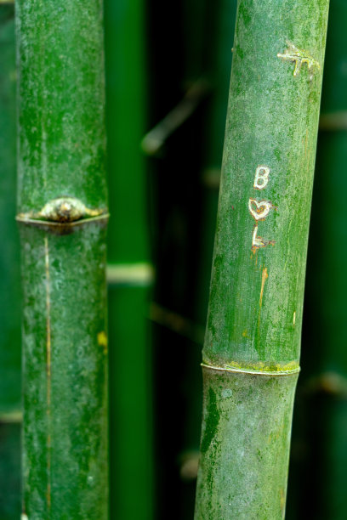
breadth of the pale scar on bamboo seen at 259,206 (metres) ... 0.022
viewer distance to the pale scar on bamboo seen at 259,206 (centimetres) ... 85.0
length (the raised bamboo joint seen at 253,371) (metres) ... 0.085
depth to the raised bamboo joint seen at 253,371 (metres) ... 0.858
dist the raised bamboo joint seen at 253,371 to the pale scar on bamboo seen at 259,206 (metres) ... 0.145
